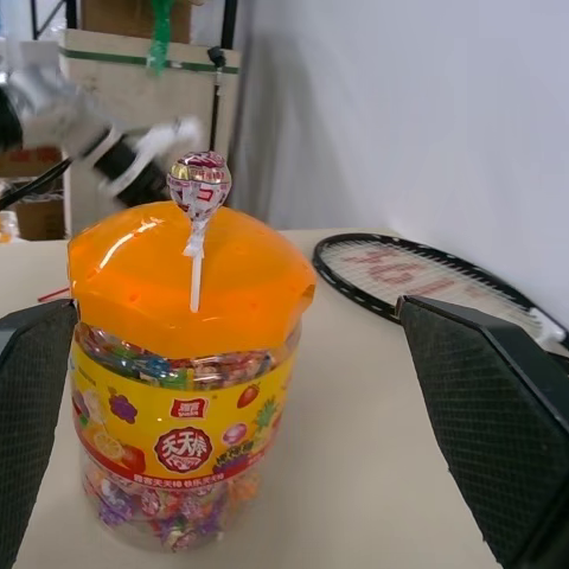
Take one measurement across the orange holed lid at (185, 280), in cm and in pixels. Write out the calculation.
True size ≈ 13.6 cm
Endpoints: (70, 280), (314, 280)
Size in pixels = 314 − 70 = 244 px
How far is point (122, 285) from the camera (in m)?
0.228
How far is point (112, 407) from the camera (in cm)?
25.4
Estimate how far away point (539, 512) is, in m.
0.061
